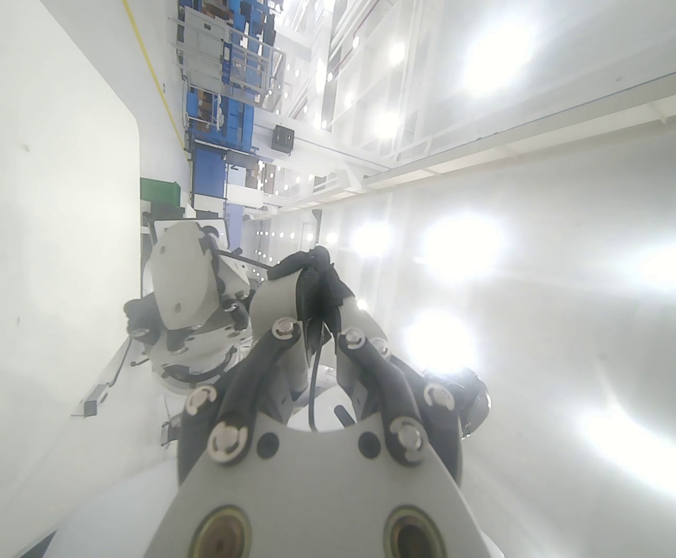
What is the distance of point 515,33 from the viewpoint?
2187mm

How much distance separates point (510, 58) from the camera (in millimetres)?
2202

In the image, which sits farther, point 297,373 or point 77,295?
point 77,295

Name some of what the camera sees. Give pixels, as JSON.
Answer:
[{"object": "black zip tie", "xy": [315, 369]}]

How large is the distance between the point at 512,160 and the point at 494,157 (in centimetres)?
19.0

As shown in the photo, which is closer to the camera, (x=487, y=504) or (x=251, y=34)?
(x=487, y=504)

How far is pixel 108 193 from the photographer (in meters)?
0.421

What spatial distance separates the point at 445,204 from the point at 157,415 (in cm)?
417.2

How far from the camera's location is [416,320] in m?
3.272

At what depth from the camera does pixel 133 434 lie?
77.41 inches

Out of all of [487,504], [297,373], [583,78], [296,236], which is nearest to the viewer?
[297,373]

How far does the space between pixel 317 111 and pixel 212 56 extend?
259.0 centimetres

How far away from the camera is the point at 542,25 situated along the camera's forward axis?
203.6 centimetres

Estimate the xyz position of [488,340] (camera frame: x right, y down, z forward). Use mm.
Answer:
(1675, 644, 2422)

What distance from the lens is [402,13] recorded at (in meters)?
3.884

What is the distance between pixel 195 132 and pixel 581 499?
678.4cm

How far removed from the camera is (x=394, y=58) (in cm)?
401.9

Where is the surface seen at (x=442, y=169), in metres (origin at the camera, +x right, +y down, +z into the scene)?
(1.384, -1.267, 2.771)
